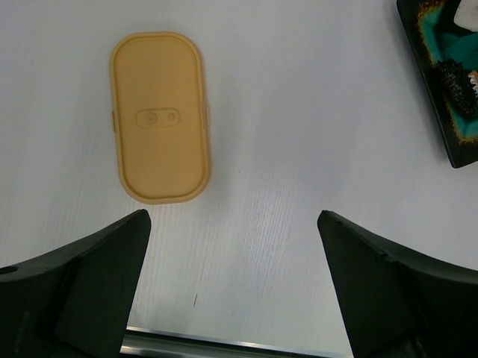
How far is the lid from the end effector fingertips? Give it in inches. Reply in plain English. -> The distance from the fingertips to the lid is 8.4 inches.
